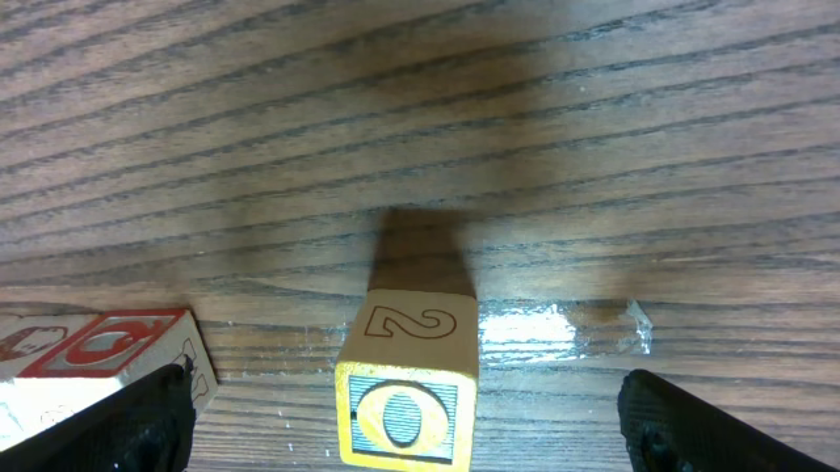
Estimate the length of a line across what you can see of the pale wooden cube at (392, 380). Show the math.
Actual size ≈ 2.9 cm
Edge pixels: (336, 380), (477, 380)
Size in the image = 477 − 336 = 141 px
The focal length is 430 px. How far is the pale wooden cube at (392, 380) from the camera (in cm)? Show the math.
Depth = focal length × actual size ÷ size in the image = 430 × 2.9 ÷ 141 = 8.8 cm
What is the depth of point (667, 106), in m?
0.09
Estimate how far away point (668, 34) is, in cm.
8.3
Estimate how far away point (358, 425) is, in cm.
9.3
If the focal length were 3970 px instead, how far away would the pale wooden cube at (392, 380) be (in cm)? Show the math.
Depth = focal length × actual size ÷ size in the image = 3970 × 2.9 ÷ 141 = 81.7 cm
